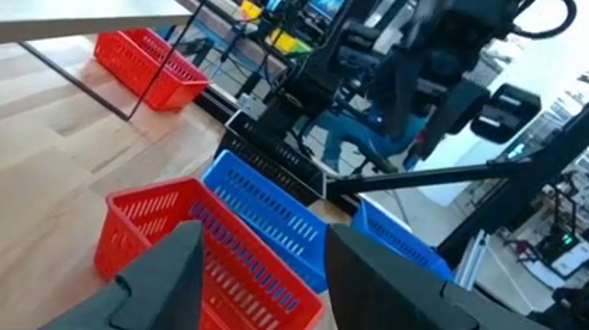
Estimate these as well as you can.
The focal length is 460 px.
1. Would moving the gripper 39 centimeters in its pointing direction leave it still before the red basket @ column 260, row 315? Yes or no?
No
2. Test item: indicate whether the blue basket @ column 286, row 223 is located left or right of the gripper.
Right
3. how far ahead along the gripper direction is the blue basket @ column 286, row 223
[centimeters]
36.1 centimeters
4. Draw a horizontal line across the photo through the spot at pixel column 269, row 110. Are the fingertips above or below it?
Below
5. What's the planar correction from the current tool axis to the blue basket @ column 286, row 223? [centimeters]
5.0 centimeters right; 18.0 centimeters down
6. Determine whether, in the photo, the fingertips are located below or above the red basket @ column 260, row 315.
Above
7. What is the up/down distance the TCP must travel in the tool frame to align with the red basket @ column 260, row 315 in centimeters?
18.3 centimeters down
